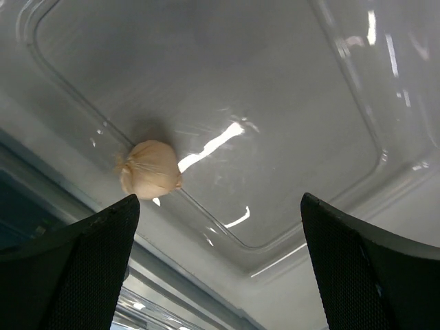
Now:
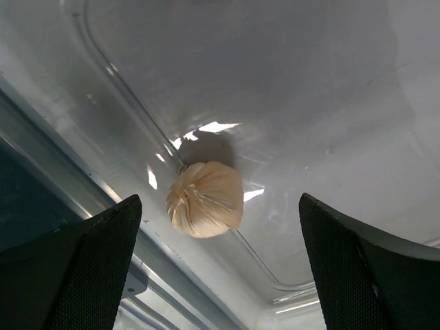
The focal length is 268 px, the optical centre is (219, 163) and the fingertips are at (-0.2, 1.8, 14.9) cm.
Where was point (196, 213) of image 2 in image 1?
[136, 179]
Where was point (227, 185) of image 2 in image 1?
[158, 156]
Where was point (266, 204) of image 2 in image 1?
[211, 169]
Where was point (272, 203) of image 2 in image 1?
[215, 168]
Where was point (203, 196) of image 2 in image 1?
[138, 165]
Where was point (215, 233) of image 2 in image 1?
[155, 194]
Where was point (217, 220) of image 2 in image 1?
[150, 182]
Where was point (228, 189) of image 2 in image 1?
[158, 158]
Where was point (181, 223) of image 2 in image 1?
[128, 188]
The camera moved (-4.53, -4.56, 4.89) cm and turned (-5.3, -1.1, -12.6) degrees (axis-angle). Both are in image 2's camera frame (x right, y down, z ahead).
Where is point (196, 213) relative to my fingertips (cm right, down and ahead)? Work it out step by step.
Match in image 1: (136, 179)
Lens distortion: small
Without the rotation = (136, 179) rotated by (5.3, 1.1, 12.6) degrees = (143, 137)
Shift in y = 137 − 213 = -76 px
Pixels from centre = 137 − 163 = -26 px
Depth = (focal length × move down − pixels from centre × move ahead) / shift = (268 × (-4.56) − (-26) × 4.89) / (-76) = (-1222.08 − (-127.14)) / (-76) = -1094.94 / (-76) = 14.4 cm
Right of the camera = (x − centre x) × depth / focal length = (196 − 219) × 14.4 / 268 = -1.2 cm
Down from the camera = (y − centre y) × depth / focal length = (213 − 163) × 14.4 / 268 = 2.7 cm
From the fingertips = (right, down, depth) − fingertips = (-1.2, 2.7, 14.4) − (-0.2, 1.8, 14.9) = (-1.0, 0.9, -0.5) cm
Between the fingers? yes
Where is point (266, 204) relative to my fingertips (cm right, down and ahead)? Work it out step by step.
Match in image 1: (211, 169)
Lens distortion: small
Without the rotation = (211, 169) rotated by (5.3, 1.1, 12.6) degrees = (218, 143)
Shift in y = 143 − 204 = -61 px
Pixels from centre = 143 − 163 = -20 px
Depth = (focal length × move down − pixels from centre × move ahead) / shift = (268 × (-4.56) − (-20) × 4.89) / (-61) = (-1222.08 − (-97.8)) / (-61) = -1124.28 / (-61) = 18.4 cm
Right of the camera = (x − centre x) × depth / focal length = (266 − 219) × 18.4 / 268 = 3.2 cm
Down from the camera = (y − centre y) × depth / focal length = (204 − 163) × 18.4 / 268 = 2.8 cm
From the fingertips = (right, down, depth) − fingertips = (3.2, 2.8, 18.4) − (-0.2, 1.8, 14.9) = (3.4, 1.0, 3.5) cm
Between the fingers? no
